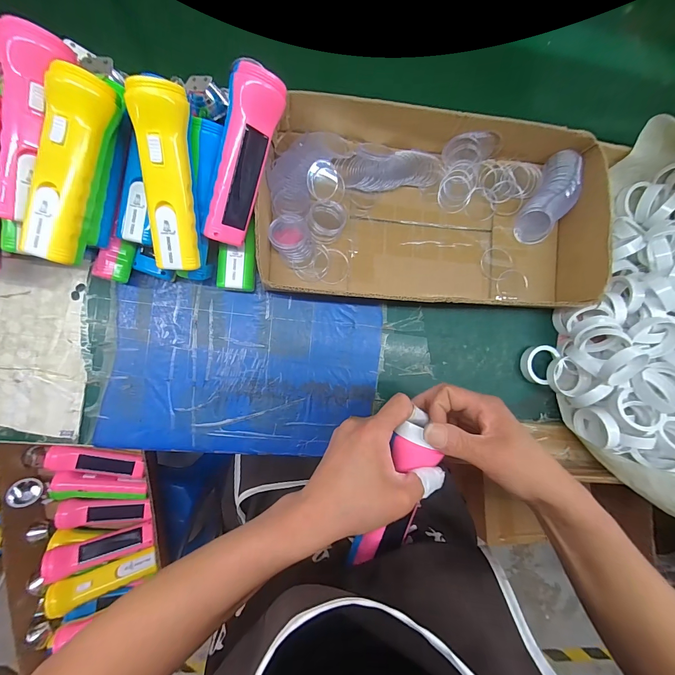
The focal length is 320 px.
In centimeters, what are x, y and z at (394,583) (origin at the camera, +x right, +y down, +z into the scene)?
(4.3, 18.8, 24.6)

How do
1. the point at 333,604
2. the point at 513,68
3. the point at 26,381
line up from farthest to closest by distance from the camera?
the point at 513,68
the point at 26,381
the point at 333,604

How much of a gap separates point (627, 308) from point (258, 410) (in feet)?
1.586

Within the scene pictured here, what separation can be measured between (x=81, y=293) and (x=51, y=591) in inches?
20.03

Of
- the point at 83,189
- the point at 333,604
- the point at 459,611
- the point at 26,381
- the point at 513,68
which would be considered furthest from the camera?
the point at 513,68

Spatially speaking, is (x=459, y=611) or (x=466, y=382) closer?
(x=459, y=611)

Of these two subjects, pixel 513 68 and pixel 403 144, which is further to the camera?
pixel 513 68

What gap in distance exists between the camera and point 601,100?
88.1cm

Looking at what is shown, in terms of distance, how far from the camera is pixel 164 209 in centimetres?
30.0

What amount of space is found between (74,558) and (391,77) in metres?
1.503

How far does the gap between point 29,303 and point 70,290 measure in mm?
44

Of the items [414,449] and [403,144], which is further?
[403,144]

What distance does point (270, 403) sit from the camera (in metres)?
0.397

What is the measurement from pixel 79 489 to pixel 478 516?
3.080 ft

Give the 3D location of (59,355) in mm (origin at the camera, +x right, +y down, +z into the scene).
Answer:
(-316, 21, 366)

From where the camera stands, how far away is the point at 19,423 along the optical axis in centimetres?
35.9

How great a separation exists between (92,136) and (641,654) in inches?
25.26

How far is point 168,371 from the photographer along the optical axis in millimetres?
382

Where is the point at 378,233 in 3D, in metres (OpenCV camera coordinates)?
(0.054, -0.137, 0.424)

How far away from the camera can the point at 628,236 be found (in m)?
0.432

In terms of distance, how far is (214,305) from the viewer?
393 mm

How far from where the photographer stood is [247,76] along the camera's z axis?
28.9 cm

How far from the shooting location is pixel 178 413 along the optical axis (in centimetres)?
38.1
